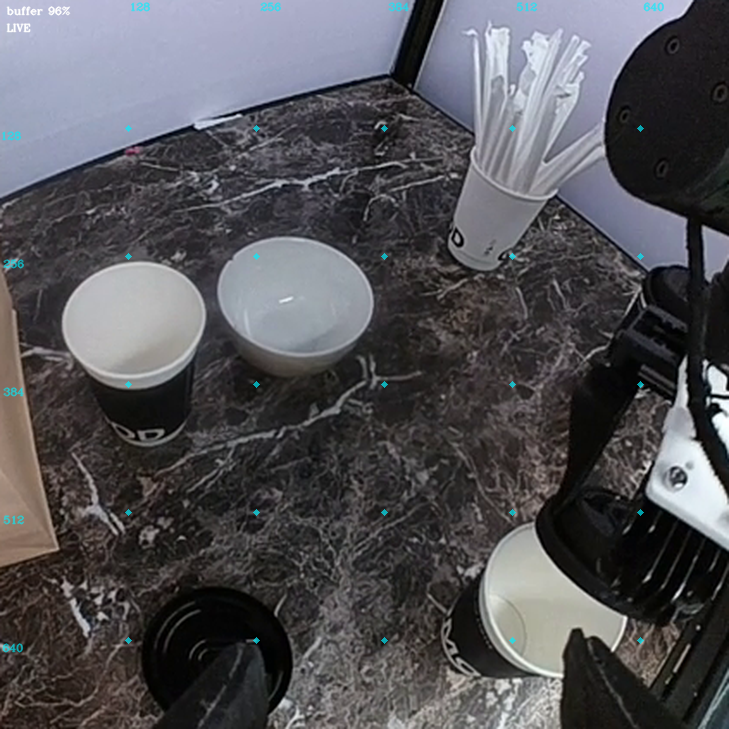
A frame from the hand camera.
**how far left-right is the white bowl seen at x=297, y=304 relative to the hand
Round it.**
9cm left

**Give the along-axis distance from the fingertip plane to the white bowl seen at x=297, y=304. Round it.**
39cm

